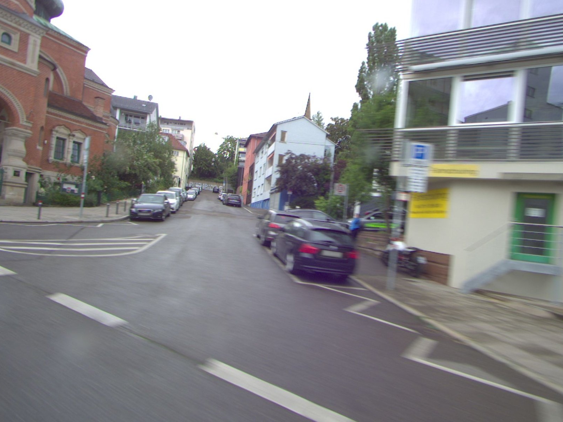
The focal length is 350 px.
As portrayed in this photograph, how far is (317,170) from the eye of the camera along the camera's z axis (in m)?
32.4

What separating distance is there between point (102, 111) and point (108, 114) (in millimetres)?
4895

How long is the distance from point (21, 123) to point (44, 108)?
3571mm

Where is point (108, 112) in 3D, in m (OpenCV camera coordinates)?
(-16.56, -9.08, 33.81)

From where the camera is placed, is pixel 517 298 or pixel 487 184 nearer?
pixel 517 298

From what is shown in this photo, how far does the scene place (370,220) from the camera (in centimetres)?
2052

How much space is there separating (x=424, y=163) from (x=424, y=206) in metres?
3.18

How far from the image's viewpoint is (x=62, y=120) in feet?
86.4

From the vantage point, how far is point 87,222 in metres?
15.7

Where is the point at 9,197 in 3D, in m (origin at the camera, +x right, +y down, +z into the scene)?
(-15.70, -0.77, 20.34)

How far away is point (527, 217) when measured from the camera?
35.9 feet

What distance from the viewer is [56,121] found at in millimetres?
25983

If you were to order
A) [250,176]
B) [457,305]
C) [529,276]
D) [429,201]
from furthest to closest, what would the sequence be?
[250,176] → [429,201] → [529,276] → [457,305]

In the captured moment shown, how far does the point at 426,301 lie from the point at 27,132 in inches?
921

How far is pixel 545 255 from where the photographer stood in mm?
10630

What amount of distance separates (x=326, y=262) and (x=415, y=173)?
10.3 feet

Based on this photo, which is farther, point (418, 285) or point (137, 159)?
point (137, 159)

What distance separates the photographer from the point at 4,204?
1990cm

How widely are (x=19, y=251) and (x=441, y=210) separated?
11103 mm

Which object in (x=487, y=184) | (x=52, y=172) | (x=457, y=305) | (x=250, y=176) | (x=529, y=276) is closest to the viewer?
(x=457, y=305)

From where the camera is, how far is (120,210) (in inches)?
872

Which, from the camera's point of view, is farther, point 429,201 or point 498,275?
point 429,201

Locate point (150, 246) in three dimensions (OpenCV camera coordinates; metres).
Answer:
(-3.97, 1.03, 10.57)
